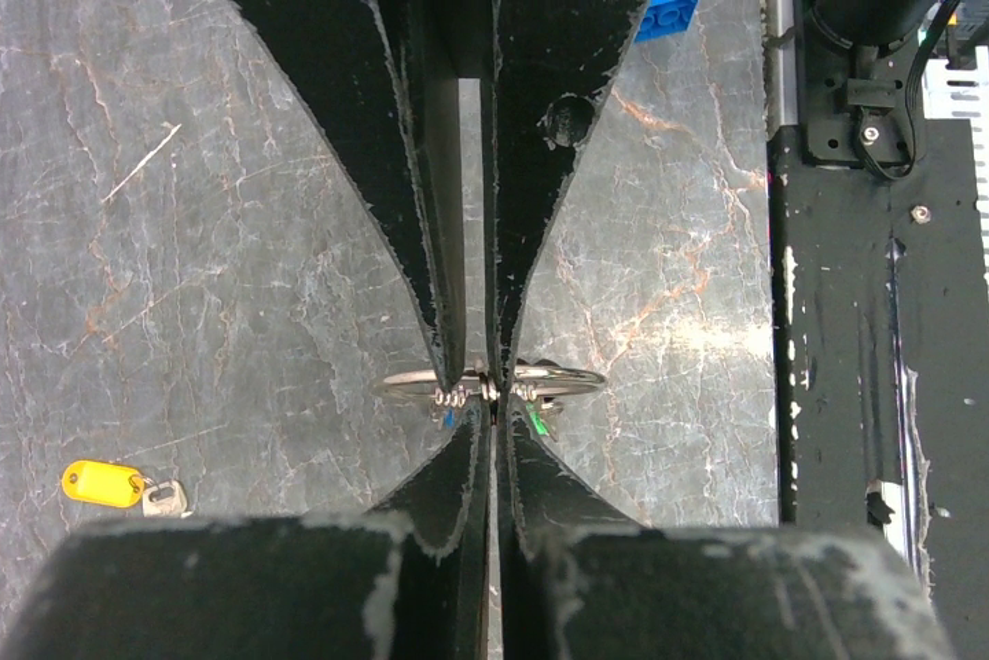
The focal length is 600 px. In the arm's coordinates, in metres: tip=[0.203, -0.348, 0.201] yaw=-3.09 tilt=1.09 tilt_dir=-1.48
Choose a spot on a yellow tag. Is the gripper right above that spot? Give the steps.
Yellow tag: at (106, 484)
Going straight down, the gripper lands at: (521, 434)
Offset right in the image ≈ -0.234 m
Offset up in the image ≈ -0.027 m
Image right, in the arm's axes = (cos(yaw), sin(yaw)) = (cos(-3.09), sin(-3.09)) = (-0.999, -0.052)
Image up, in the arm's axes = (-sin(yaw), cos(yaw)) = (0.052, -0.999)
Move = offset right * image right + offset up * image up = -0.234 * (-0.999, -0.052) + (-0.027) * (0.052, -0.999) = (0.232, 0.039) m
Target = tip + move = (0.203, -0.348) + (0.232, 0.039) = (0.435, -0.309) m
Length of the move = sqrt(0.232^2 + 0.039^2) = 0.235 m
Lined up (within 0.02 m)? 0.235 >= 0.02, so no
